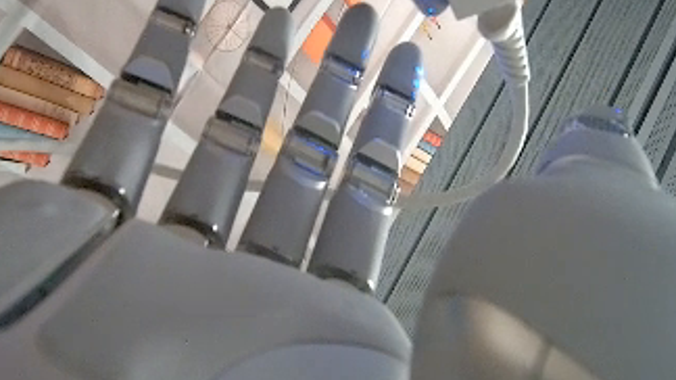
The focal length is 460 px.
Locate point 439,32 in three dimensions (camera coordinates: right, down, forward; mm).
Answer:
(179, -266, 833)

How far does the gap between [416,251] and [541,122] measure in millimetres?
596

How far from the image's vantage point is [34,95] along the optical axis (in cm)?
49.7

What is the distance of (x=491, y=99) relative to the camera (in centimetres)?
177.1

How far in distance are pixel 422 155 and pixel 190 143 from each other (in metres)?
0.45

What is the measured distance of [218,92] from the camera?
2.055ft

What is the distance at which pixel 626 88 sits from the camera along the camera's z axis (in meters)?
1.51

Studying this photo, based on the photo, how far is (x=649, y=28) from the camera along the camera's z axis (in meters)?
1.55

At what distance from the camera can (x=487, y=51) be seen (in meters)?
0.92

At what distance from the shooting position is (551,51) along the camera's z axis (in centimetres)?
173.1

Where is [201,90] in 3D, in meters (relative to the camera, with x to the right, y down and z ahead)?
(-0.189, -0.127, 0.611)

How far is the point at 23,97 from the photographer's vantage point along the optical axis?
0.49 m
